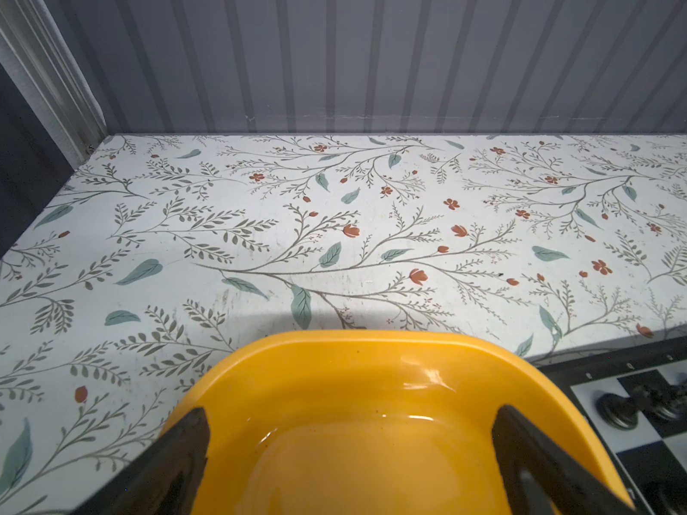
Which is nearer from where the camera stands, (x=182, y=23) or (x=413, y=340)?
(x=413, y=340)

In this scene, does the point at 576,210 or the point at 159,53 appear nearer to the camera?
the point at 576,210

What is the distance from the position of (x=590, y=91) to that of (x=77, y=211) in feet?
2.20

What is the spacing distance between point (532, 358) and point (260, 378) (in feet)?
0.60

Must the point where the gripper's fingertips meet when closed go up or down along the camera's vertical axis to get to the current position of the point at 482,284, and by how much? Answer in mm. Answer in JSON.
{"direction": "up", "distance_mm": 30}

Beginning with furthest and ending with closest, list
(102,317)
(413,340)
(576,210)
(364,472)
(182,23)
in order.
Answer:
(182,23) → (576,210) → (102,317) → (364,472) → (413,340)

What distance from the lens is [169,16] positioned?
0.33 metres

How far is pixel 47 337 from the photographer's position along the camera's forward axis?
194 mm

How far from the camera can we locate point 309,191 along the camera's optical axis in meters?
0.31

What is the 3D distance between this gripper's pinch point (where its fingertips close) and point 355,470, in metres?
0.08

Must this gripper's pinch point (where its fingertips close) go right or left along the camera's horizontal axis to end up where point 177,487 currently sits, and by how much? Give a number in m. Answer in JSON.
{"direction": "left", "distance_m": 0.048}

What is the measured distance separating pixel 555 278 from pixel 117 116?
1.794 feet

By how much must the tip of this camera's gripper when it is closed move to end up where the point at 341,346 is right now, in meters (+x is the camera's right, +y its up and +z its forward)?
(-0.003, 0.013, 0.036)

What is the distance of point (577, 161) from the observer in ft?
1.23

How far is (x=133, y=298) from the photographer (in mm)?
216

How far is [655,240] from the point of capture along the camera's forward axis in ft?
0.92

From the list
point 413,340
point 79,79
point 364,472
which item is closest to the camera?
point 413,340

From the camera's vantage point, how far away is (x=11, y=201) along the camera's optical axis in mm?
303

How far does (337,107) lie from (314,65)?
5.9 cm

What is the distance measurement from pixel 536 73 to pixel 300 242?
41.9cm

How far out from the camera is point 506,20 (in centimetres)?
35.9

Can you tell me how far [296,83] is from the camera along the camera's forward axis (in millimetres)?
389

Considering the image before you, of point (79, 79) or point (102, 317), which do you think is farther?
point (79, 79)

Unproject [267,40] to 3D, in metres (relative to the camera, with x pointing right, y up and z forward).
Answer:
(-0.092, 0.247, 0.354)

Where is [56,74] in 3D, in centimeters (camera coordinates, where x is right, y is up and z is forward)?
(-33.0, 19.8, 34.3)

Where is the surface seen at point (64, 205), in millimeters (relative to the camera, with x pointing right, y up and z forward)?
(-260, 45, 277)

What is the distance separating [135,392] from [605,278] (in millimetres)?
364
